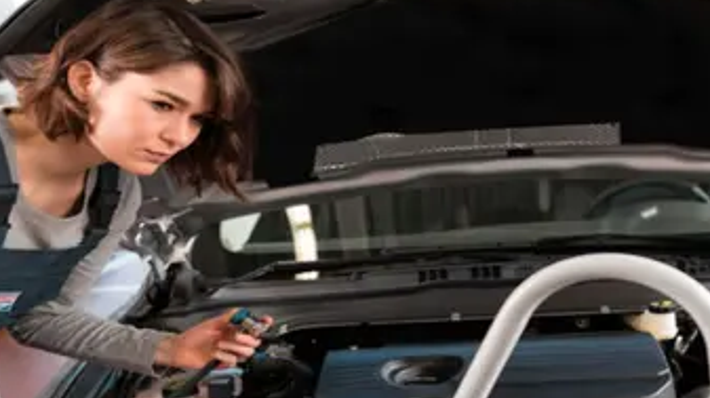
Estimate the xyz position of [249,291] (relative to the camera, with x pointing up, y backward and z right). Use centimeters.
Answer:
(-20, -202, -22)

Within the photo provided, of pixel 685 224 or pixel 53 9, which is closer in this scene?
pixel 53 9

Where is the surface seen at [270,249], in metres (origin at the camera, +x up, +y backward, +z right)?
(-0.12, -2.26, -0.20)

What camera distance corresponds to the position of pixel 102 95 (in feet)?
4.12

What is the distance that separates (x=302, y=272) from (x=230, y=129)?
0.76 meters

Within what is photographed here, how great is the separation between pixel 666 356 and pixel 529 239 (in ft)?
1.59

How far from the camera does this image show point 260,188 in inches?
78.8

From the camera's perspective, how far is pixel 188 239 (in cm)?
213

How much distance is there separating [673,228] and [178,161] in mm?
1179

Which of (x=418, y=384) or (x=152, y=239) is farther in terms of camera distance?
(x=152, y=239)

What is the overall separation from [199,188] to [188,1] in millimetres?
303

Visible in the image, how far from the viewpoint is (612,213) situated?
2138mm

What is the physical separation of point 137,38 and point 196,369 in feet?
2.02

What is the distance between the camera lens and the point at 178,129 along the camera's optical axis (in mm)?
1253

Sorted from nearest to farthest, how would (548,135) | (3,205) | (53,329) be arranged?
1. (3,205)
2. (53,329)
3. (548,135)

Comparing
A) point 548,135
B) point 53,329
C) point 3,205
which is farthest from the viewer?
point 548,135

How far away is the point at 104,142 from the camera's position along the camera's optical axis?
128cm

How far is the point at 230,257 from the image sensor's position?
7.47 ft

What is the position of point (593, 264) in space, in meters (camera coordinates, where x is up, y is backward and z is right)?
(-0.06, -0.88, 0.23)

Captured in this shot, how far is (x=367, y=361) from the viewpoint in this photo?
5.45ft

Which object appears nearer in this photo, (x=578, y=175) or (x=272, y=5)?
(x=272, y=5)

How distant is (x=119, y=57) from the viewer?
1240 mm

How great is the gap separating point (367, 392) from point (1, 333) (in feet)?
2.02
